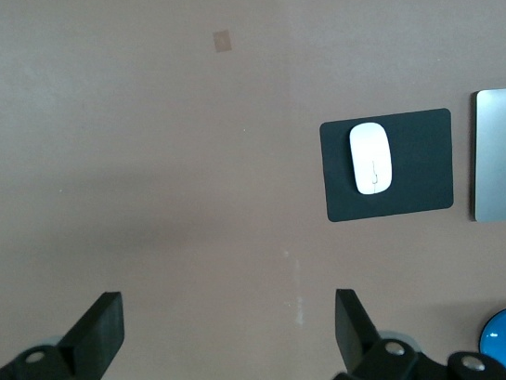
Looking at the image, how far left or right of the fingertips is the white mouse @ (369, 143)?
right by 186 millimeters

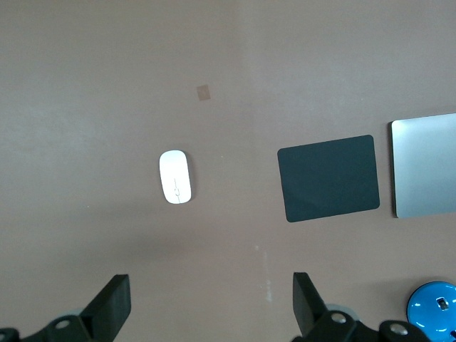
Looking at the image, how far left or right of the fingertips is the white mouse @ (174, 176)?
left by 106 millimeters

